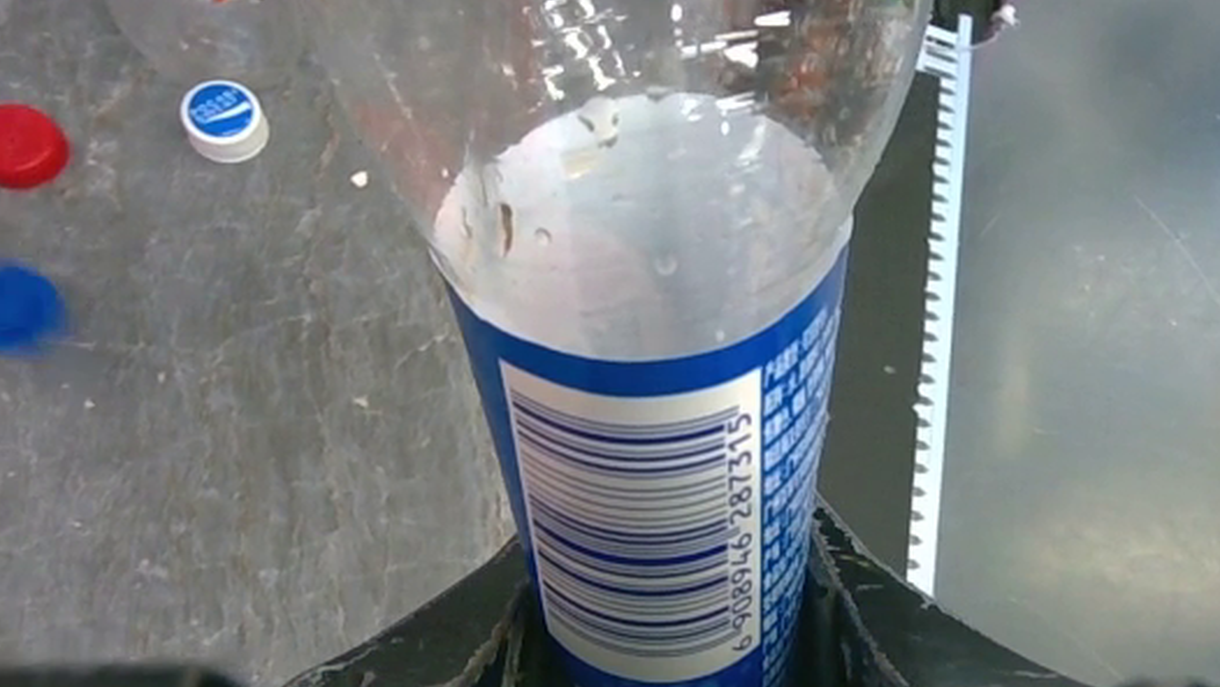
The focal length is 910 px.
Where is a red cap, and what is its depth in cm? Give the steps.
Location: (15, 142)
Endpoints: (16, 105), (16, 186)
Size in the image = 186 - 105 = 81 px
True size ≈ 3.2 cm
Depth = focal length · true size / size in the image = 910 · 3.2 / 81 = 36.0 cm
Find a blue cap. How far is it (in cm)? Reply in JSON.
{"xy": [8, 307], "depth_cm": 33.6}
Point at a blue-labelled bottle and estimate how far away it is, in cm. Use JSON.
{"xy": [618, 49], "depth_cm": 6.2}
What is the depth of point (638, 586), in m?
0.086
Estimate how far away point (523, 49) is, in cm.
6.3
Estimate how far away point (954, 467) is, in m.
0.421
